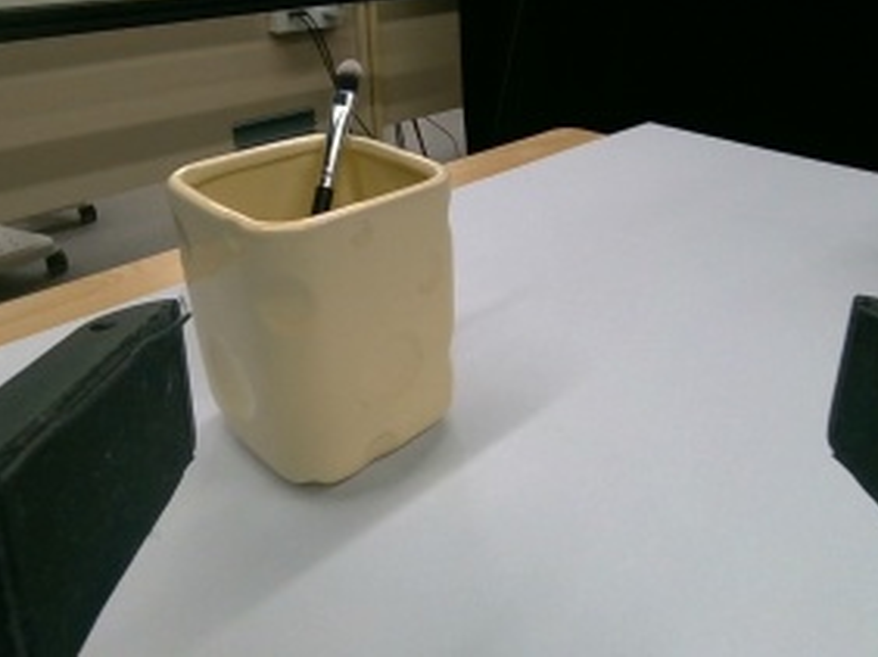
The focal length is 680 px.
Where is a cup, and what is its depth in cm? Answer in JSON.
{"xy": [319, 291], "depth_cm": 20.8}
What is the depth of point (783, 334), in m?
0.34
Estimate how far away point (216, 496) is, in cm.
25.1
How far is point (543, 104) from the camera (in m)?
1.57
